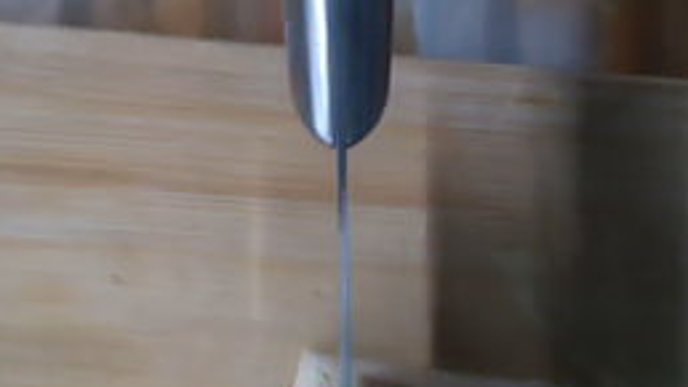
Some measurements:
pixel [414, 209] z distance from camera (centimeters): 32
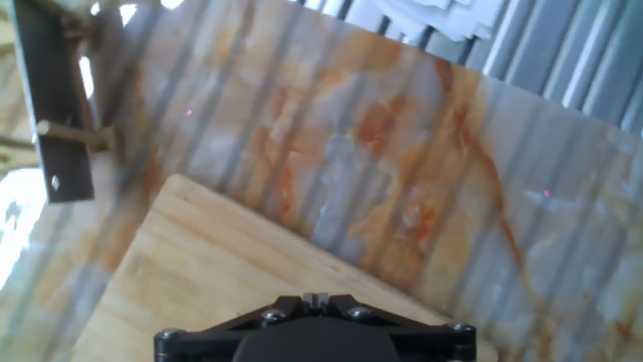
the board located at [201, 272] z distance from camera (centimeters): 40
